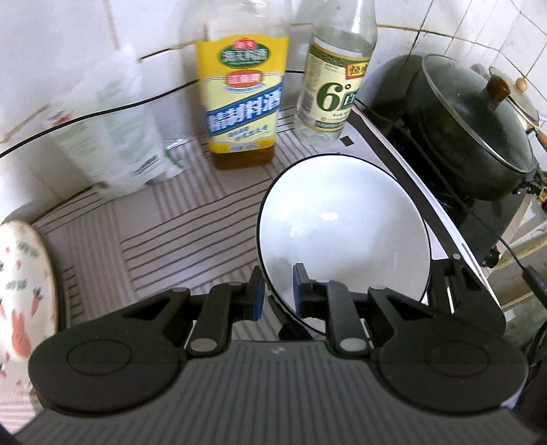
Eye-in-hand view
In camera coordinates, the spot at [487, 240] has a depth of 32 centimetres.
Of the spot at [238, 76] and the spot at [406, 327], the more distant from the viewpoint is the spot at [238, 76].
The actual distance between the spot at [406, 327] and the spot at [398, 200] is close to 14 centimetres.
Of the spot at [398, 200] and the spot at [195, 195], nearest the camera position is the spot at [398, 200].
